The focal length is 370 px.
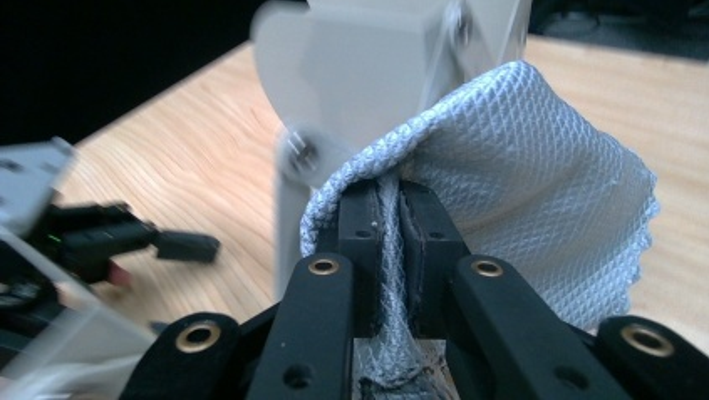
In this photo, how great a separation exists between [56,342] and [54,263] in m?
0.06

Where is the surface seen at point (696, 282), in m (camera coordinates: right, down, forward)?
(0.175, 0.042, 0.185)

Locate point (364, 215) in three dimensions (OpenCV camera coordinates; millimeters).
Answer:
(2, 4, 86)

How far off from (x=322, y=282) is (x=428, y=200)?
0.130 feet

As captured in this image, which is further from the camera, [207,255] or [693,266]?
[207,255]

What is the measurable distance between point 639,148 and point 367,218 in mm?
257

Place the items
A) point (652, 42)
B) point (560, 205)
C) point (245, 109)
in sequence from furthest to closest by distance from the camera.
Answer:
point (652, 42) > point (245, 109) > point (560, 205)

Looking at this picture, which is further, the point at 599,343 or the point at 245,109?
the point at 245,109

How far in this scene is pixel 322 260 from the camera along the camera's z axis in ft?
0.24

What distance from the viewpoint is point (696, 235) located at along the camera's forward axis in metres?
0.20

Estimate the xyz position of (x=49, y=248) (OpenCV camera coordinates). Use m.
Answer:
(-0.161, 0.026, 0.191)

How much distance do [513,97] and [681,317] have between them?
6.53 inches

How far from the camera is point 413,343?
80mm

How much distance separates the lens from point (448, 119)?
92 mm

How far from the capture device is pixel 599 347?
57 mm

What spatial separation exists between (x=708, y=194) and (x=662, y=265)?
0.205 ft

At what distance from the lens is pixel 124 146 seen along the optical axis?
402 millimetres

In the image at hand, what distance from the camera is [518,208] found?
0.380 ft

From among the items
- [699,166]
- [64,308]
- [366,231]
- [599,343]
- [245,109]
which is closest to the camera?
[599,343]

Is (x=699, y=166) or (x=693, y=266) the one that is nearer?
(x=693, y=266)

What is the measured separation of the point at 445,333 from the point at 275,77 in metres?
0.12

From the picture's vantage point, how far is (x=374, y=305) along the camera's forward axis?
80 millimetres

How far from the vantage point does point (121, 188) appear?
35.0 centimetres
